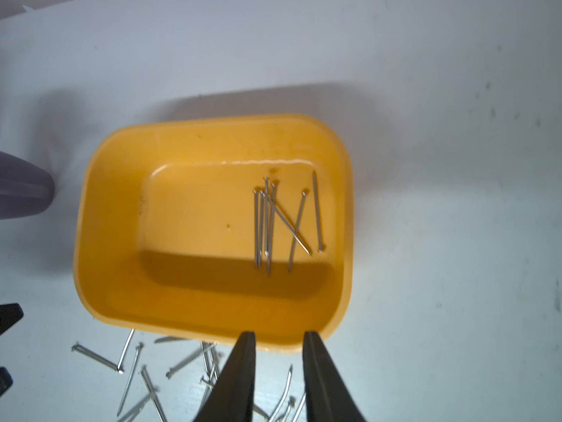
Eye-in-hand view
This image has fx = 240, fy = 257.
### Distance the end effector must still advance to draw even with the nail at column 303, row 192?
It's 15.4 cm.

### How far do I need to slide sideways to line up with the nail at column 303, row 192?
For the nail at column 303, row 192: 2.4 cm right.

